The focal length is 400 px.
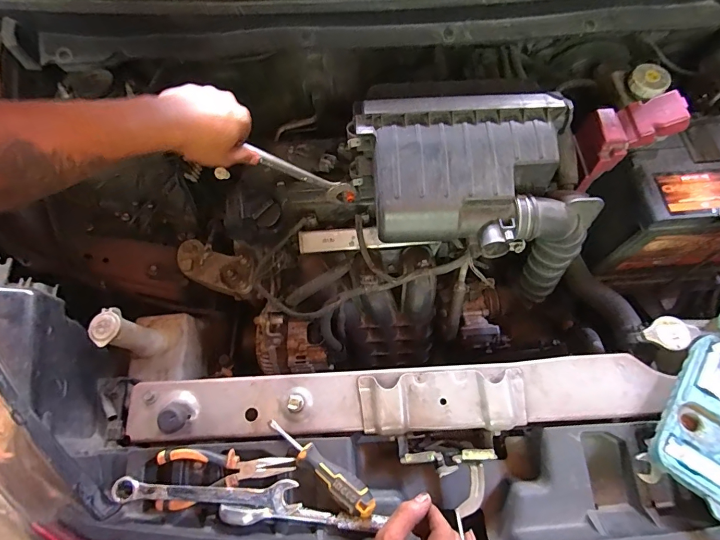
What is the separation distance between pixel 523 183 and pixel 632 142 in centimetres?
14.1

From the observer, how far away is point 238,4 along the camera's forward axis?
0.503m

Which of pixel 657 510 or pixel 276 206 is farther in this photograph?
pixel 276 206

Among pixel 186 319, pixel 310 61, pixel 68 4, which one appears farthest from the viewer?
pixel 310 61

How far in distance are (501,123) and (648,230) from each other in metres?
0.234

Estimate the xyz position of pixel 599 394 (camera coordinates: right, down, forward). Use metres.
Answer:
(0.283, 0.146, 0.476)

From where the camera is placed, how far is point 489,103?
1.720ft

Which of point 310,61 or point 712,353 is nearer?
point 712,353

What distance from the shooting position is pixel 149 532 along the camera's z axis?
43.5 centimetres

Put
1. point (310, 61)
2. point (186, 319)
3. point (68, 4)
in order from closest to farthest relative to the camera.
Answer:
point (68, 4), point (186, 319), point (310, 61)

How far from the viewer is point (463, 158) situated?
1.649 ft

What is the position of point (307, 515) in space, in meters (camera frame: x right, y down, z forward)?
(-0.057, 0.266, 0.438)

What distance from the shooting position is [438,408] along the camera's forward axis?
1.563 feet

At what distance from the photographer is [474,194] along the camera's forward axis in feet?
1.626

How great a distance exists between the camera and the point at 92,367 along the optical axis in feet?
1.937

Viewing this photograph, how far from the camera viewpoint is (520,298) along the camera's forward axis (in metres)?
0.656

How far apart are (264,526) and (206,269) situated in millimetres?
387

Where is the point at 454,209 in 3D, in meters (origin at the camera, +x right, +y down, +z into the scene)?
(0.118, -0.075, 0.501)

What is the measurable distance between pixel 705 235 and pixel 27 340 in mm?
886

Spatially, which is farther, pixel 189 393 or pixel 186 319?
pixel 186 319

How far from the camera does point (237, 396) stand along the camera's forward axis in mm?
494

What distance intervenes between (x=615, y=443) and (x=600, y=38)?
2.218 feet

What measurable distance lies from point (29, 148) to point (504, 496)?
583 millimetres
